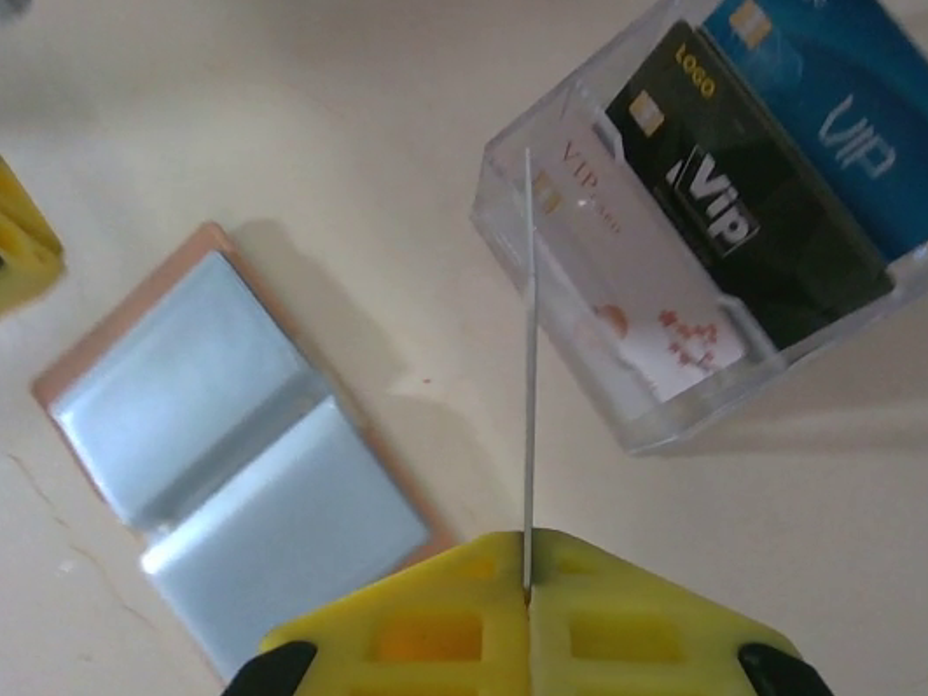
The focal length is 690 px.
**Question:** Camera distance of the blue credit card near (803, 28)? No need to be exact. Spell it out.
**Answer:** seventeen centimetres

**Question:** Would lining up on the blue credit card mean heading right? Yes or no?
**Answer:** yes

